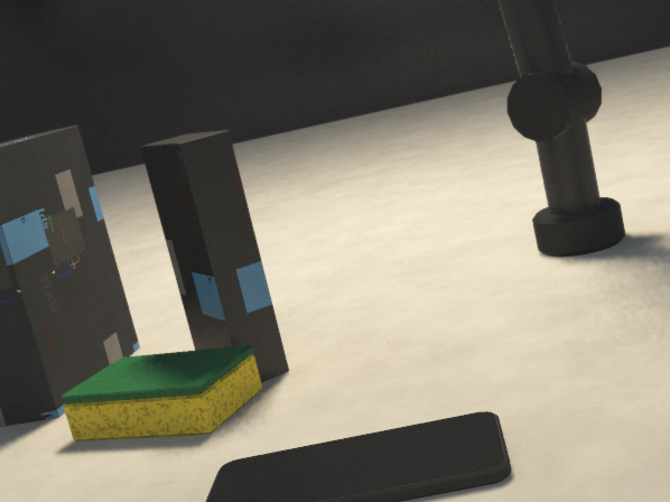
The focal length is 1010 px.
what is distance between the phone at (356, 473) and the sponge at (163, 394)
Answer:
18.3 cm
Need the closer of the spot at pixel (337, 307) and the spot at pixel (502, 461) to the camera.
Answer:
the spot at pixel (502, 461)
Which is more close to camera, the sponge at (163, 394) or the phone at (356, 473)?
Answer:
the phone
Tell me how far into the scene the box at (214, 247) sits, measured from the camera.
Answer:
70.3 cm
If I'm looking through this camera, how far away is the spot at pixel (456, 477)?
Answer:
48.8 cm
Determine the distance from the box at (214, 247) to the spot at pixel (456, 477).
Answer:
28.1 cm
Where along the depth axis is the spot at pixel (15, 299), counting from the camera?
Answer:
74.1 cm
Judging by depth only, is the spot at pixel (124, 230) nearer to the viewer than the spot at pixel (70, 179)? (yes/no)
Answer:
no
